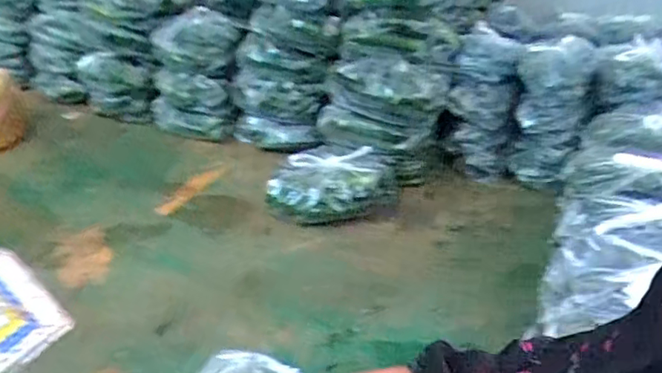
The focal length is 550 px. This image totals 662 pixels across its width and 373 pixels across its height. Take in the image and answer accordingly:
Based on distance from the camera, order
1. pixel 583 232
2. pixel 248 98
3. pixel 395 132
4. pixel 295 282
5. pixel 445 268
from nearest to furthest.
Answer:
1. pixel 583 232
2. pixel 295 282
3. pixel 445 268
4. pixel 395 132
5. pixel 248 98

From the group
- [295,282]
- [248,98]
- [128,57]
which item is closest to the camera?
[295,282]

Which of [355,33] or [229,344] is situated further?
[355,33]

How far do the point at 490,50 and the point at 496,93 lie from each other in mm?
134

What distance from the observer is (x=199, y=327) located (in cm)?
120.9

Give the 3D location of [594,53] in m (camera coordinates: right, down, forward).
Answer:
(0.832, -0.420, 1.741)

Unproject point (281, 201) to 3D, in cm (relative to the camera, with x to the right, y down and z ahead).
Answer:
(-13.7, 4.2, 153.2)

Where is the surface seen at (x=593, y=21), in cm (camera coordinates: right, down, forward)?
(91.9, -57.6, 193.5)

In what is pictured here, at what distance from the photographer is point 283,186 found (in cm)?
152.9

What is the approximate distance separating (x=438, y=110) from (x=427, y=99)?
69mm

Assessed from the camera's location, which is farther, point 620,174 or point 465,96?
point 465,96

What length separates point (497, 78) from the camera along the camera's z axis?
1712mm

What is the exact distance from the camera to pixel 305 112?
179.1 centimetres

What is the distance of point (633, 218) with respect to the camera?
1.04 m

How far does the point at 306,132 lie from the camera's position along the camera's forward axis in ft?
6.00

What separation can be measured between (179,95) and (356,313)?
3.601 ft

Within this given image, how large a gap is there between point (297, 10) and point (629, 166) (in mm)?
1060

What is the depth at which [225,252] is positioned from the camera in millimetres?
1540

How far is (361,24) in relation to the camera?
1620mm

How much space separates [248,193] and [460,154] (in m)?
0.72

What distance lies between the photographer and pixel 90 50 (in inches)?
84.54

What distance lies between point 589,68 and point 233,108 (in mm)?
1142

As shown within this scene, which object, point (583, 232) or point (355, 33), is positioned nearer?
point (583, 232)
